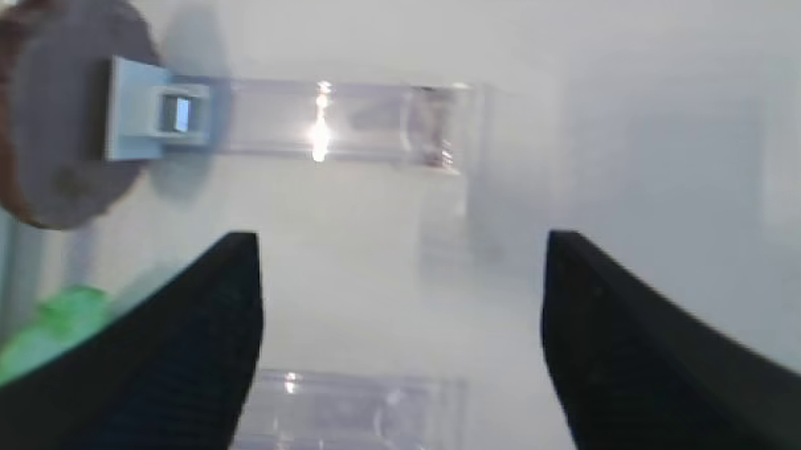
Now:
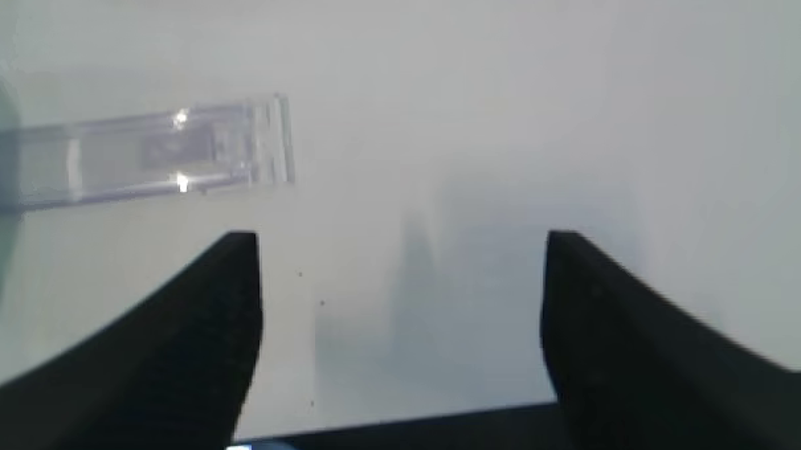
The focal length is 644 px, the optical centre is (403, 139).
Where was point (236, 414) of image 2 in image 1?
on the gripper
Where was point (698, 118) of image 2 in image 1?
out of view
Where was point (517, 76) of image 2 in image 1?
hidden
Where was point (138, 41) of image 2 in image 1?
[328, 293]
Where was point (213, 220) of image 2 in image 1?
out of view
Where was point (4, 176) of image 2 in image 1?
hidden
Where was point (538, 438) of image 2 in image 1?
out of view
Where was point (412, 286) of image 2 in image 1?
out of view
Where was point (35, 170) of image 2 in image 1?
hidden
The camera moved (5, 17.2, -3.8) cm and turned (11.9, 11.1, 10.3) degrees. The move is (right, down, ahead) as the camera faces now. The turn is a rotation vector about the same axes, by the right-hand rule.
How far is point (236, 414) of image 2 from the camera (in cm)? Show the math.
In image 1: it moves with the camera, so can't triangulate
Estimated depth ~ 10.8 cm
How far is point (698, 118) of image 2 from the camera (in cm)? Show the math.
In image 1: out of view, so can't triangulate
Estimated depth ~ 29.2 cm
